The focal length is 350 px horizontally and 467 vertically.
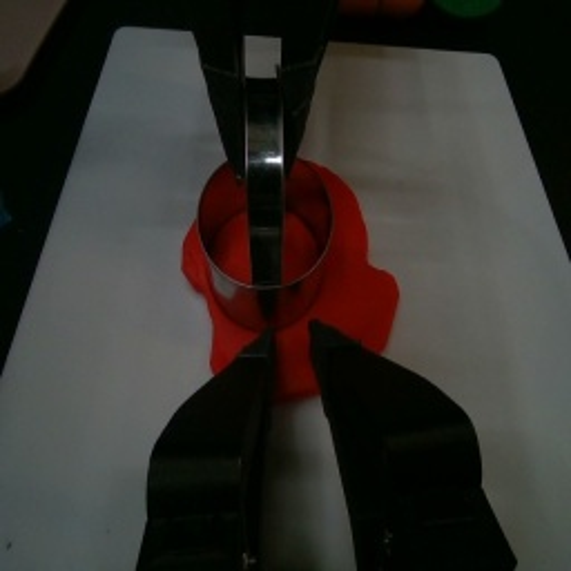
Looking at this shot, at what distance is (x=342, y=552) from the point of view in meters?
0.121

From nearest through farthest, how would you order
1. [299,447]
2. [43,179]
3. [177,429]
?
[177,429] < [299,447] < [43,179]

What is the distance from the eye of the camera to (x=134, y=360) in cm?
14.5

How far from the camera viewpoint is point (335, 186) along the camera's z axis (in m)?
0.175

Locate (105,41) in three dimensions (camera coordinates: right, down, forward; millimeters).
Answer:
(-121, -124, 232)

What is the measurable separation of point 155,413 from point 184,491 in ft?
0.242

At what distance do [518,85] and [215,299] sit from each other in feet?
0.749

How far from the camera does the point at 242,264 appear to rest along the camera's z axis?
6.09 inches

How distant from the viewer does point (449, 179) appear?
0.624ft

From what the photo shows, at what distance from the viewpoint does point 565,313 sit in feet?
0.532

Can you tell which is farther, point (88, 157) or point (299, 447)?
point (88, 157)

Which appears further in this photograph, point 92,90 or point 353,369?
point 92,90

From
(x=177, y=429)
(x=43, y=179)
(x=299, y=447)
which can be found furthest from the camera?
(x=43, y=179)

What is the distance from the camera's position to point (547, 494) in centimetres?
13.1

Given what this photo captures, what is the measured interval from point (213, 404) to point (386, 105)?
18.1 cm

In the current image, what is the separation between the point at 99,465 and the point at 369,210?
0.146 meters

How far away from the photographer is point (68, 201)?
0.579 feet

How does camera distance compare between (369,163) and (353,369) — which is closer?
(353,369)

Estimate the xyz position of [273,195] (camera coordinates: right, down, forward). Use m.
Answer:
(-0.004, -0.025, 0.129)

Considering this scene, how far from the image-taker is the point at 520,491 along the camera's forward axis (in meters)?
0.130

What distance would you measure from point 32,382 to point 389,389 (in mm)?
139

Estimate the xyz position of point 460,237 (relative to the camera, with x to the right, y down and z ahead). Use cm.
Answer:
(8.9, -1.9, 17.6)

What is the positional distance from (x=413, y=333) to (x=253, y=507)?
0.296ft
